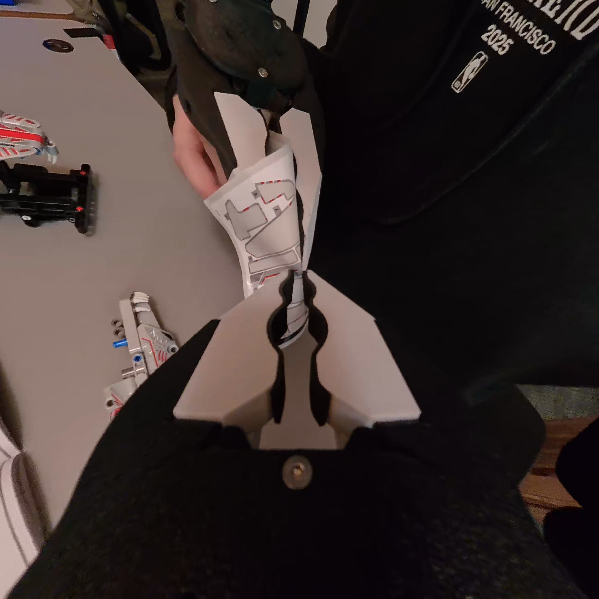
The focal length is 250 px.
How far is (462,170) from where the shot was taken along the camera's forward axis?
146 mm

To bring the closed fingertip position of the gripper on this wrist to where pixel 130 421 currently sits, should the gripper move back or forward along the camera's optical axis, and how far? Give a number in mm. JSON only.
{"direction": "back", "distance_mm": 90}

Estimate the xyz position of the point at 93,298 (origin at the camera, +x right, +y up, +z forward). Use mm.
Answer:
(-181, 1, 221)

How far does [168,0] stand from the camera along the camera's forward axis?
7.197ft

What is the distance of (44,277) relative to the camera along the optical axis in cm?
21.7

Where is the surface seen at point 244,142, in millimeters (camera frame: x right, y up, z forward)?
(-30, 85, 136)

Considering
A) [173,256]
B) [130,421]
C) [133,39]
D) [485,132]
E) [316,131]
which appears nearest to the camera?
[130,421]

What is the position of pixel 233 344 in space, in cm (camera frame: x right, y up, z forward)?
(-2.2, -1.5, 8.6)

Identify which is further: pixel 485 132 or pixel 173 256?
pixel 173 256

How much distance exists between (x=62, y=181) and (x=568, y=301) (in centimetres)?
40.2

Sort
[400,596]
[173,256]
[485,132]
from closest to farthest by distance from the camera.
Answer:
[400,596], [485,132], [173,256]

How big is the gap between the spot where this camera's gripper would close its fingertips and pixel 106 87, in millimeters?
436

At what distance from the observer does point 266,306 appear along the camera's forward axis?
104 mm

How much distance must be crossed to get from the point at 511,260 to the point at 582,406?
162.4 cm

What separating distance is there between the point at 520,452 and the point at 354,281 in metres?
0.287

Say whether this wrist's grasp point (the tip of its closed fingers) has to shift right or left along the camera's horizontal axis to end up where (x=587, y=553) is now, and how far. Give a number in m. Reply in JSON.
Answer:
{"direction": "right", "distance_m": 0.205}

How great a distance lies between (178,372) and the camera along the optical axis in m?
0.075

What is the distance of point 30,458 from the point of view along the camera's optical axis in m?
0.164

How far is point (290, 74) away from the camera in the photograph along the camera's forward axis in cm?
15.4

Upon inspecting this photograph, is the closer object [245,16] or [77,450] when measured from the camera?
[245,16]

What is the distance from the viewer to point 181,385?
0.072 meters

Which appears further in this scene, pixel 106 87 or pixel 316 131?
pixel 106 87

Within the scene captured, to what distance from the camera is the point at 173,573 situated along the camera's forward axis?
0.038m

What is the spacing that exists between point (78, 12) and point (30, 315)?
3.497 ft

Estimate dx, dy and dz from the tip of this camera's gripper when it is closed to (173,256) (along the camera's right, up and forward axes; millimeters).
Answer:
(-130, 30, 107)

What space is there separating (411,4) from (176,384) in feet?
0.748

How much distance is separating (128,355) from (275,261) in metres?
0.157
